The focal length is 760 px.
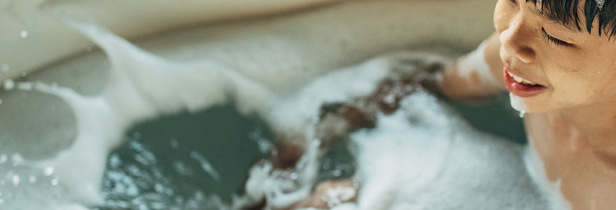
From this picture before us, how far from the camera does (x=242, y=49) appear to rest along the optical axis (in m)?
1.13

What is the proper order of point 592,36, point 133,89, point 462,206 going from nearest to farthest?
point 592,36, point 462,206, point 133,89

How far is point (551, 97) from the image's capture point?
69cm

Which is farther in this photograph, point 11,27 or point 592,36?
point 11,27

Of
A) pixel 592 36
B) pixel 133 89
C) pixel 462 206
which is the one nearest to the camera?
pixel 592 36

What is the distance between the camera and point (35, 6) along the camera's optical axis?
1047 millimetres

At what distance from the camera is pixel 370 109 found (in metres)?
1.04

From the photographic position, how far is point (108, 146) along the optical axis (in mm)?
1053

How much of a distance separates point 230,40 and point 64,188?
308mm

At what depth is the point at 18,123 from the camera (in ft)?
3.47

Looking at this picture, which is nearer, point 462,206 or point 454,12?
point 462,206

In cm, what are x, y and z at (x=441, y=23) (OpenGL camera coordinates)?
(20, 12, -114)

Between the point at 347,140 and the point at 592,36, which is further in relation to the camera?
the point at 347,140

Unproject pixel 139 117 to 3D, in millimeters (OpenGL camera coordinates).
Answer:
(-229, -18, -1090)

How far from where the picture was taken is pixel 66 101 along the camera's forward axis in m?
1.08

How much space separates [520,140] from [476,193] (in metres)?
0.11

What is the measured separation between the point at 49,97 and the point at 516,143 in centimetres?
63

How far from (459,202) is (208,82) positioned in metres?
0.41

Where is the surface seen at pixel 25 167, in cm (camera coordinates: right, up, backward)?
(-36, -8, -102)

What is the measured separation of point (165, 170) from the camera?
104cm

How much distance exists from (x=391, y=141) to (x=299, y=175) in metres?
0.13

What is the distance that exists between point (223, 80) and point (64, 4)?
23 cm

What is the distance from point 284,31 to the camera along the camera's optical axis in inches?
45.1
